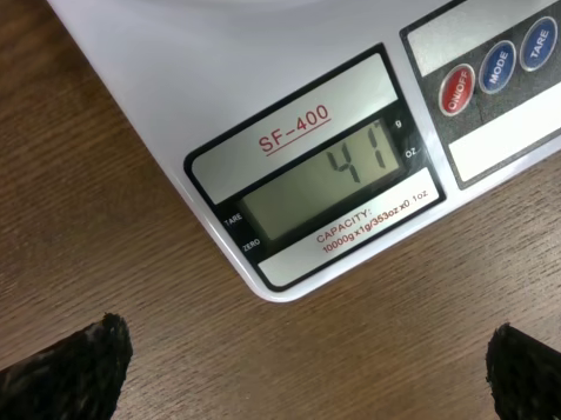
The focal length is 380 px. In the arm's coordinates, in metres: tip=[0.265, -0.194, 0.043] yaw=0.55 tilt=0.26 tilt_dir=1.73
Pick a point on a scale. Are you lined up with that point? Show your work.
Scale: pixel (334, 114)
Spot straight below the gripper: (302, 283)
Gap right in the image ≈ 0.009 m
Gap up in the image ≈ 0.057 m
Image right, in the arm's axes = (cos(yaw), sin(yaw)) = (cos(0.55), sin(0.55)) = (0.853, 0.523)
Image up, in the arm's axes = (-sin(yaw), cos(yaw)) = (-0.523, 0.853)
Move = gap right × image right + gap up × image up = 0.009 × (0.853, 0.523) + 0.057 × (-0.523, 0.853) = (-0.022, 0.053) m
Target = tip + move = (0.265, -0.194) + (-0.022, 0.053) = (0.243, -0.141) m
Length of the move = √((-0.022)² + 0.053²) = 0.057 m
Lined up (within 0.02 m)? 0.057 ≥ 0.02, so no
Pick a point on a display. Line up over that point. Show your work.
Display: pixel (358, 160)
Spot straight below the gripper: (302, 283)
Gap right in the image ≈ 0.017 m
Gap up in the image ≈ 0.043 m
Image right, in the arm's axes = (cos(yaw), sin(yaw)) = (cos(0.55), sin(0.55)) = (0.853, 0.523)
Image up, in the arm's axes = (-sin(yaw), cos(yaw)) = (-0.523, 0.853)
Move = gap right × image right + gap up × image up = 0.017 × (0.853, 0.523) + 0.043 × (-0.523, 0.853) = (-0.008, 0.046) m
Target = tip + move = (0.265, -0.194) + (-0.008, 0.046) = (0.257, -0.148) m
Length of the move = √((-0.008)² + 0.046²) = 0.047 m
Lined up before the move (within 0.02 m)? 0.047 ≥ 0.02, so no
